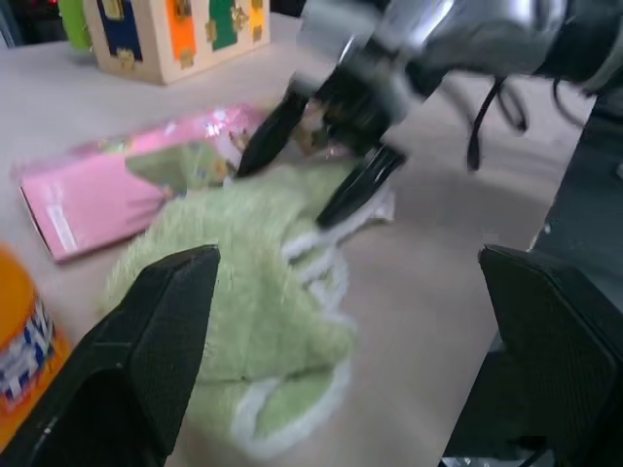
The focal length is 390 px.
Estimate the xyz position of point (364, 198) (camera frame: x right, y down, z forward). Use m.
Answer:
(0.033, -0.022, 0.237)

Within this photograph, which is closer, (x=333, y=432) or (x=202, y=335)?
(x=202, y=335)

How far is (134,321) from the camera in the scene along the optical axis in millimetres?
64

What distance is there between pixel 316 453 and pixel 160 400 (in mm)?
105

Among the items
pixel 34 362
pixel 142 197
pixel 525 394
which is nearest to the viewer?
pixel 525 394

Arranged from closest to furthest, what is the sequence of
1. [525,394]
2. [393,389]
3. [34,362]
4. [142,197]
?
1. [525,394]
2. [34,362]
3. [393,389]
4. [142,197]

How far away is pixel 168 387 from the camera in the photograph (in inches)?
2.74

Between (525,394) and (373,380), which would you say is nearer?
(525,394)

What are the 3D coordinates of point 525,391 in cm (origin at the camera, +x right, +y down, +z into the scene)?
(4.5, 3.3, 7.9)

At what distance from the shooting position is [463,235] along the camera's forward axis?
0.263 meters

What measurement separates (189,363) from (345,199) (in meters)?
0.163

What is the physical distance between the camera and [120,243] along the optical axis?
0.772 ft

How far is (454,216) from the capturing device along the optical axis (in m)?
0.280

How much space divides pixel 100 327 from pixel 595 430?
8.2 centimetres

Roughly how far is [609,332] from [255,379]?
13.1cm

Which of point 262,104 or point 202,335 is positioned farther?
point 262,104

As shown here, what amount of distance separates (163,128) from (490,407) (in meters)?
0.244

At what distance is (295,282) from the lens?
0.550 feet

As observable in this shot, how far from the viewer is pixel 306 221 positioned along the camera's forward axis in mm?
217

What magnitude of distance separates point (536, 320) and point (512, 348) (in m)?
0.013

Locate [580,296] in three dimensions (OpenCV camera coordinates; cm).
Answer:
(4.9, 1.1, 6.8)

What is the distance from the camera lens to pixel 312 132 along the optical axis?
0.301 metres

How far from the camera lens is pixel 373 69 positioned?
22.8 centimetres
